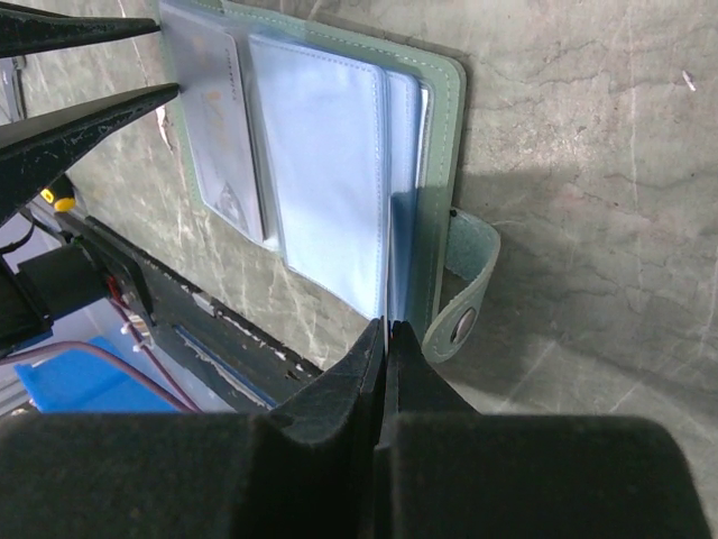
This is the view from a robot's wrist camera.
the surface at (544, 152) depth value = 113 millimetres
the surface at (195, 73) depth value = 201 millimetres
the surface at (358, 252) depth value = 175 millimetres
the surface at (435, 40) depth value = 122 millimetres
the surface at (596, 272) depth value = 117 millimetres
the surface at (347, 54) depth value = 141 millimetres
